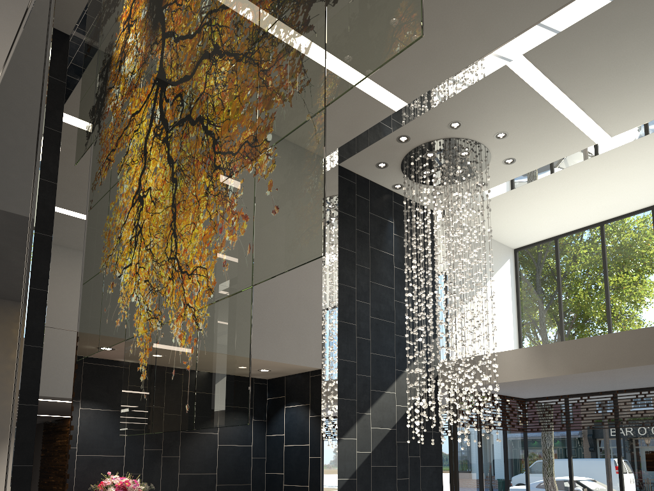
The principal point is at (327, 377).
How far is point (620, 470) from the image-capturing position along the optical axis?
9433 mm

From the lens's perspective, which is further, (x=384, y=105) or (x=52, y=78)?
(x=384, y=105)

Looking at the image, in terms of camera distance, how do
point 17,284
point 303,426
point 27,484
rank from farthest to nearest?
1. point 303,426
2. point 27,484
3. point 17,284

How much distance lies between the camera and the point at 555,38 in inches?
228

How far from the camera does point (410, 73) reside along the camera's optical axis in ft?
20.7

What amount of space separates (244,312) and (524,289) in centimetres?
1005

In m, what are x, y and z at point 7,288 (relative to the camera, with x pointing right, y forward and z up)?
(-0.70, 1.21, 0.20)

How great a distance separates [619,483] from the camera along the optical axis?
945 centimetres

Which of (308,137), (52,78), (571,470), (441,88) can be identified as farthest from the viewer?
(571,470)

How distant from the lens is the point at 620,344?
7449 mm

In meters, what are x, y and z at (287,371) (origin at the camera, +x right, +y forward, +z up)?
(-0.56, 7.83, 0.09)

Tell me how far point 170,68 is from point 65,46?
3.57 meters

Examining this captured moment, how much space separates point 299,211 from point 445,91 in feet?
18.3

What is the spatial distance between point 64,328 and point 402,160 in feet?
17.4

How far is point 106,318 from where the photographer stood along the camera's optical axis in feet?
11.7

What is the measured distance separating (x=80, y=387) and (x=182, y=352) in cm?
464

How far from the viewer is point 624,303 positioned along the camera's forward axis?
9696 millimetres

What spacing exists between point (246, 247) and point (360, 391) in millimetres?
5807

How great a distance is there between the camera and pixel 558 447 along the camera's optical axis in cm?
1032

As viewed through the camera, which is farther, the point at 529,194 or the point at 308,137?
the point at 529,194

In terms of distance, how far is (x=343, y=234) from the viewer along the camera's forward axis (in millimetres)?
8164

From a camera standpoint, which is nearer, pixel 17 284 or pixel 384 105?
pixel 17 284

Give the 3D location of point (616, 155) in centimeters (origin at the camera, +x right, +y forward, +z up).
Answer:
(419, 797, 321)
